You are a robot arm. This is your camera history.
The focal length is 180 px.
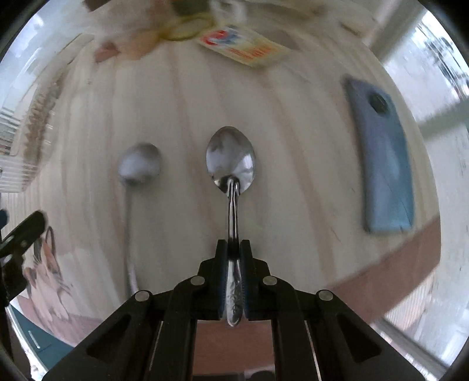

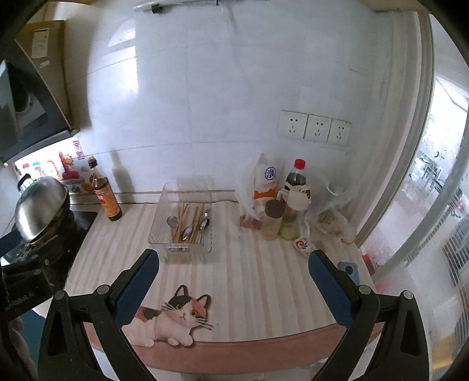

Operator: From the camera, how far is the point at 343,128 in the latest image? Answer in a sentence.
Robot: The depth is 50.7 centimetres.
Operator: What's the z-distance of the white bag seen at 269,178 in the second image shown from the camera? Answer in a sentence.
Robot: That's 56.3 centimetres.
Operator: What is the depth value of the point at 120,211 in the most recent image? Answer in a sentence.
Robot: The camera is 59.1 centimetres from the point at 120,211 in the most recent image.
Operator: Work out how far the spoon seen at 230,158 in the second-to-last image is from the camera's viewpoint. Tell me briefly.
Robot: Roughly 11.7 centimetres.
